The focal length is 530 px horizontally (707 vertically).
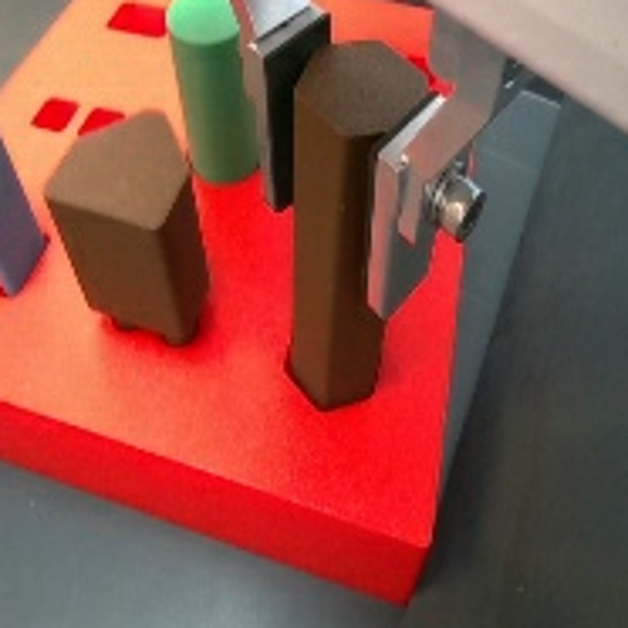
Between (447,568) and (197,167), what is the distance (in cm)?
16.9

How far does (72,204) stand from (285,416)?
3.46 inches

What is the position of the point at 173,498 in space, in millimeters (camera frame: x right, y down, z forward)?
(-53, 52, 197)

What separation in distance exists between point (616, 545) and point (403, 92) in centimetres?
11.2

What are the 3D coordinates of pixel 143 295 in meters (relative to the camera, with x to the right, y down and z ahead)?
(-0.059, -0.005, 0.184)

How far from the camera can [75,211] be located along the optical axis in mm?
168

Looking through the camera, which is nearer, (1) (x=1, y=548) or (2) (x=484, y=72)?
(2) (x=484, y=72)

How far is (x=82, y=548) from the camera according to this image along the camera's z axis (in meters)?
0.207

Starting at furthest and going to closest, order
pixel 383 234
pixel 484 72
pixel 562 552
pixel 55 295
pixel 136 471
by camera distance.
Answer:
pixel 55 295, pixel 136 471, pixel 562 552, pixel 383 234, pixel 484 72

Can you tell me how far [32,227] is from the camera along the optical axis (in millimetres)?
218

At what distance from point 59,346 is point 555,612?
0.182m

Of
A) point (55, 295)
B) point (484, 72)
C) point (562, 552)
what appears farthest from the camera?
point (55, 295)

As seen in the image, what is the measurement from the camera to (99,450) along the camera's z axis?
190 millimetres

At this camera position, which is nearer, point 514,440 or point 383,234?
point 383,234

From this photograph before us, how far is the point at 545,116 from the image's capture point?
0.334 metres

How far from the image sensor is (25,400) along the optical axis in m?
0.188

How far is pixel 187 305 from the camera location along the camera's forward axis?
0.190m

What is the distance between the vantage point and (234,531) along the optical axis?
0.200m

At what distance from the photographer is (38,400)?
0.189 metres

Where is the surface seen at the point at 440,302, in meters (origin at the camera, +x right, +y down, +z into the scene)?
(0.052, -0.004, 0.216)

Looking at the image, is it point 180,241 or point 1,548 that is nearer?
point 180,241

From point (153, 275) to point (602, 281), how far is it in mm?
175

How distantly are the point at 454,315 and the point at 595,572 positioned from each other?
3.51 inches
